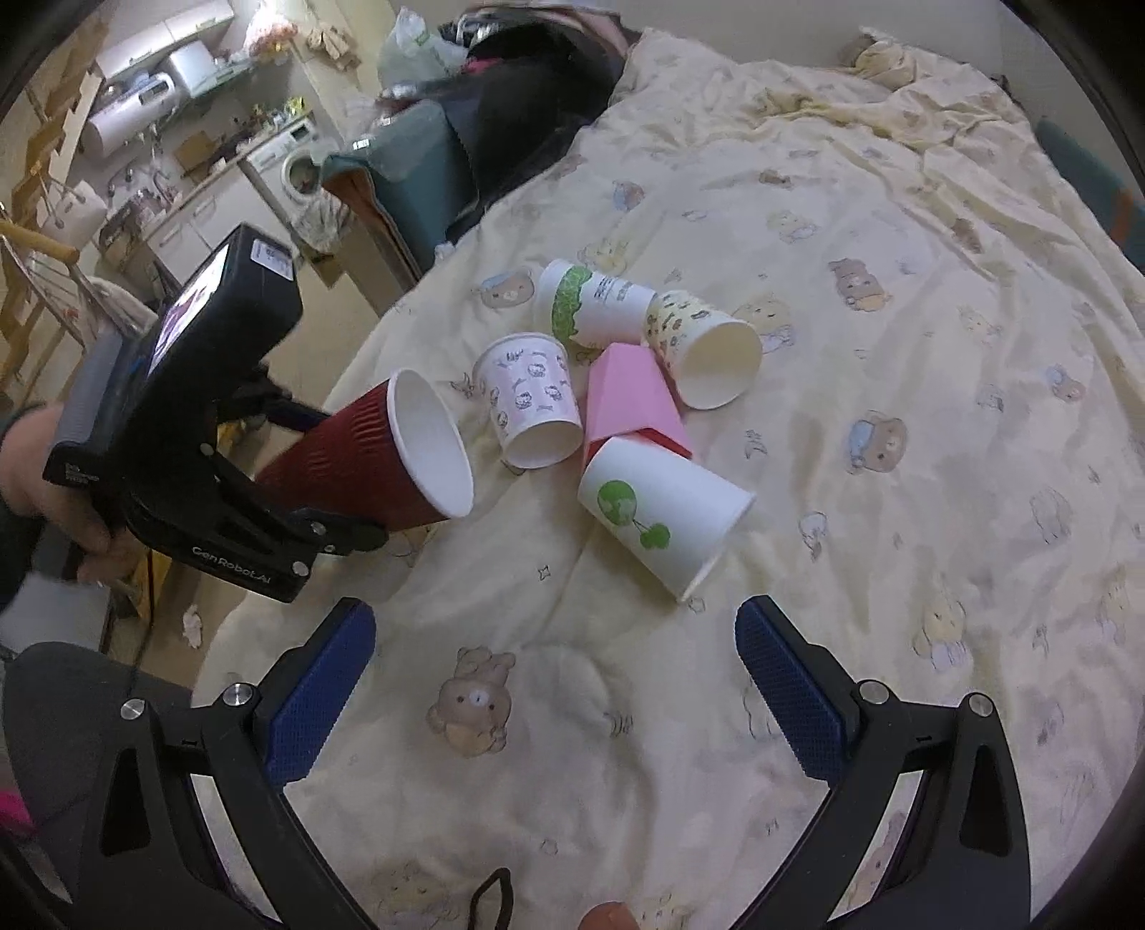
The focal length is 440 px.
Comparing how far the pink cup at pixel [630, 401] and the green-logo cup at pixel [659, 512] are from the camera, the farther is the pink cup.
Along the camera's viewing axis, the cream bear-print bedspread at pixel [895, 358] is 10.3 inches out.
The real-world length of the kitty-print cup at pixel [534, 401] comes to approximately 3.6 inches.
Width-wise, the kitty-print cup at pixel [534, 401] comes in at 2.1 inches.
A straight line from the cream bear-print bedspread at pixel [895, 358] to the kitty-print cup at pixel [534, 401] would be 11.2 inches long.
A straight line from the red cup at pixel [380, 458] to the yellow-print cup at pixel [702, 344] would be 7.8 inches long.
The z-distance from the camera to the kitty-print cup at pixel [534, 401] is 10.5 inches.
